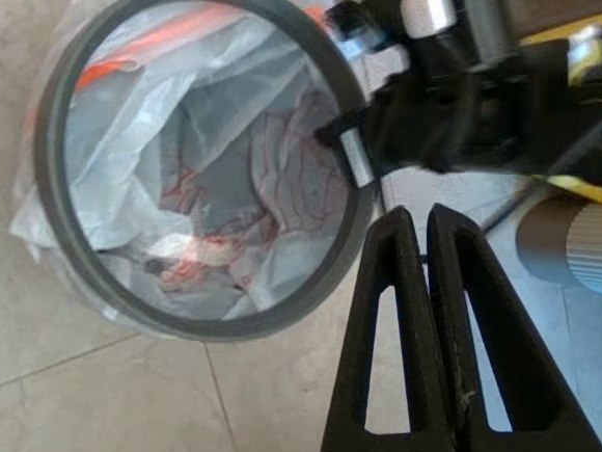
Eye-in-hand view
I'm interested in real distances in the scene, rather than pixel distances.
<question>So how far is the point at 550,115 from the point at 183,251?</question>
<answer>32.2 centimeters</answer>
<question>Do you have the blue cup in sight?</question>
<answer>no</answer>
